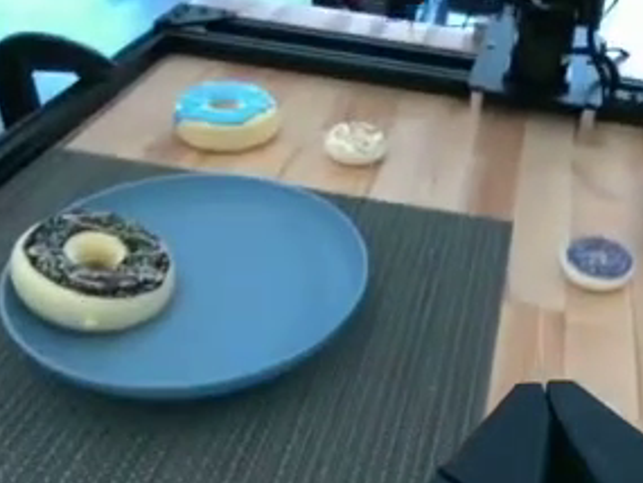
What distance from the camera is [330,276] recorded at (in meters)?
0.457

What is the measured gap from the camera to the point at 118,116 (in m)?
0.669

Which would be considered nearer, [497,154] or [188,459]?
[188,459]

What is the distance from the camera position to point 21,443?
1.243ft

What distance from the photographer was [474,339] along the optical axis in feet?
1.382

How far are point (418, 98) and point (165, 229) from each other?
0.307 metres

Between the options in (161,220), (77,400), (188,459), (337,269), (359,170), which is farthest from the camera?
(359,170)

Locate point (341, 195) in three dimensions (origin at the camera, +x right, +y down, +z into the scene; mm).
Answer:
(18, -34, 560)

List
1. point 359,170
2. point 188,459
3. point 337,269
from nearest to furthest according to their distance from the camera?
point 188,459
point 337,269
point 359,170

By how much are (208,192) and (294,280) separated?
100 millimetres

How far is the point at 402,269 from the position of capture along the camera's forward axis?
0.478 m

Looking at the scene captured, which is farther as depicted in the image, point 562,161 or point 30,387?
point 562,161

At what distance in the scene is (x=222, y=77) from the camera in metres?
0.737

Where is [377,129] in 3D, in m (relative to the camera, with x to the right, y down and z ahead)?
(0.052, -0.097, 0.650)

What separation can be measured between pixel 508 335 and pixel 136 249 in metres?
0.219

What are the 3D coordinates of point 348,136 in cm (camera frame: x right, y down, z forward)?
(2.6, -8.8, 63.7)

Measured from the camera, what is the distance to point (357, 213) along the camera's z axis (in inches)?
21.14

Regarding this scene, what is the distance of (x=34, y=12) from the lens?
351.4 cm

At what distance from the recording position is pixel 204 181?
1.710ft

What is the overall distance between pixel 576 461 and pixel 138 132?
605 millimetres

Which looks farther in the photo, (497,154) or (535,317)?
(497,154)

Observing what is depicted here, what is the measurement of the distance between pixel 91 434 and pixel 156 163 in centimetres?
26.8

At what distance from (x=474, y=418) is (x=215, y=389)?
131 millimetres
